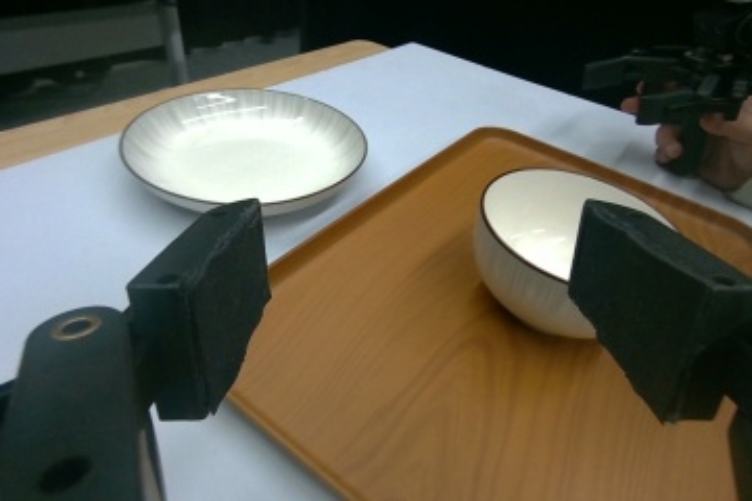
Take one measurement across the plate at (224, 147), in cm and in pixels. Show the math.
True size ≈ 17.6 cm
Edges: (120, 152), (366, 152)
Apparent size = 366 - 120 = 246 px
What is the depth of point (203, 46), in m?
2.190
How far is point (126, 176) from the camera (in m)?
0.343
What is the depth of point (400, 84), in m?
0.559
